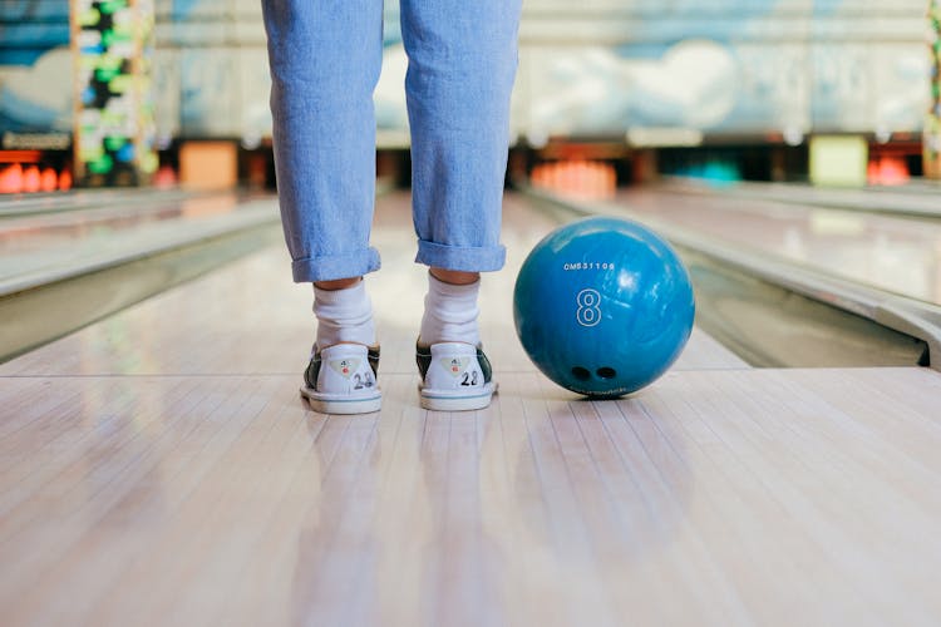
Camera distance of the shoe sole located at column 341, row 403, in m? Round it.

2.1 m

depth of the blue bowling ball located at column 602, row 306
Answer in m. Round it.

2.1 m

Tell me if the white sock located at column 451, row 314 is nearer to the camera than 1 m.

no

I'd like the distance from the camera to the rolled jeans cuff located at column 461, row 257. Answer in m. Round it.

2.0 m

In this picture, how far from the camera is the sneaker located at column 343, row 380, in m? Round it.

2.1 m

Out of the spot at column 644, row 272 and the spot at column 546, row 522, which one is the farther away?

the spot at column 644, row 272

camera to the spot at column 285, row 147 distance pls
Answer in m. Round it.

2.0 m

